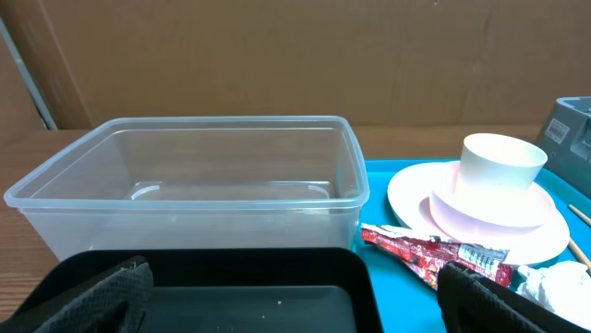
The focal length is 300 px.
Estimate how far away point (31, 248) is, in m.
0.334
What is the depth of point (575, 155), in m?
0.392
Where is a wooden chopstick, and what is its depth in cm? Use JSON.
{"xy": [575, 211], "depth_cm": 35.9}
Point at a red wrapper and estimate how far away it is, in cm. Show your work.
Location: (426, 251)
Edges: (429, 285), (440, 237)
Size in pixels = sqrt((440 - 429)^2 + (285 - 237)^2) = 49 px
Actual size ≈ 4.5 cm
Depth = focal length * actual size / size in pixels = 300 * 4.5 / 49 = 27.6 cm
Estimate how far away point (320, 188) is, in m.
0.420
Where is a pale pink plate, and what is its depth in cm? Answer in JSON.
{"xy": [534, 246], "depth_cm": 28.6}
